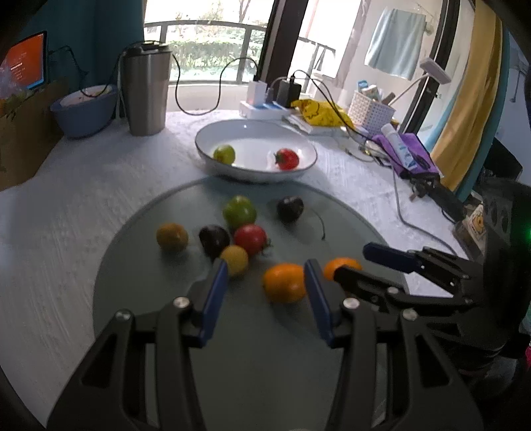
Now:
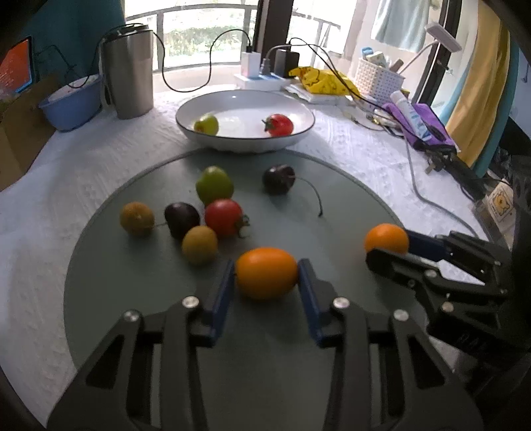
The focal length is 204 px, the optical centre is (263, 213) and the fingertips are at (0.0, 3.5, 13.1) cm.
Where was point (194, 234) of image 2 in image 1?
[230, 253]
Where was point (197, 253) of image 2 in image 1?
[233, 269]
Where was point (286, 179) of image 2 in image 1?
[297, 209]
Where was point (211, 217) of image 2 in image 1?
[241, 240]
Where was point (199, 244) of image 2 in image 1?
[234, 261]
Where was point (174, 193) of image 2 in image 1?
[201, 215]
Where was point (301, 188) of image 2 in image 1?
[308, 216]
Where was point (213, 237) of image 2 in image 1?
[245, 256]
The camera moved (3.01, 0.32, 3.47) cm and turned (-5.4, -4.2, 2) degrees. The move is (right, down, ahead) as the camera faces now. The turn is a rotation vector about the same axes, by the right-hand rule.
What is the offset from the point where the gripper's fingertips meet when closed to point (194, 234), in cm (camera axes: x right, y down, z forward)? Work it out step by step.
Same point in image 1: (230, 253)
Lens distortion: small
Corrected for the turn = (230, 253) rotated by (5.4, 4.2, -2) degrees = (247, 234)
Shift in x = 247 − 194 = 53 px
Pixels from centre = 247 − 263 = -16 px
Depth = (focal length × move right − pixels from centre × move ahead) / shift = (204 × 3.01 − (-16) × 3.47) / 53 = (614.04 − (-55.52)) / 53 = 669.56 / 53 = 12.6 cm
Right of the camera ≈ -4.5 cm
Down from the camera ≈ 1.3 cm
From the fingertips = (right, down, depth) − fingertips = (-4.5, 1.3, 12.6) − (0.0, 3.5, 13.1) = (-4.5, -2.2, -0.5) cm
Between the fingers? no
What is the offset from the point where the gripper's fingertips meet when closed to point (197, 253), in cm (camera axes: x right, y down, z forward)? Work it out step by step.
Same point in image 1: (233, 269)
Lens distortion: small
Corrected for the turn = (233, 269) rotated by (5.4, 4.2, -2) degrees = (250, 249)
Shift in x = 250 − 197 = 53 px
Pixels from centre = 250 − 263 = -13 px
Depth = (focal length × move right − pixels from centre × move ahead) / shift = (204 × 3.01 − (-13) × 3.47) / 53 = (614.04 − (-45.11)) / 53 = 659.15 / 53 = 12.4 cm
Right of the camera ≈ -4.2 cm
Down from the camera ≈ 2.6 cm
From the fingertips = (right, down, depth) − fingertips = (-4.2, 2.6, 12.4) − (0.0, 3.5, 13.1) = (-4.2, -0.9, -0.7) cm
Between the fingers? maybe
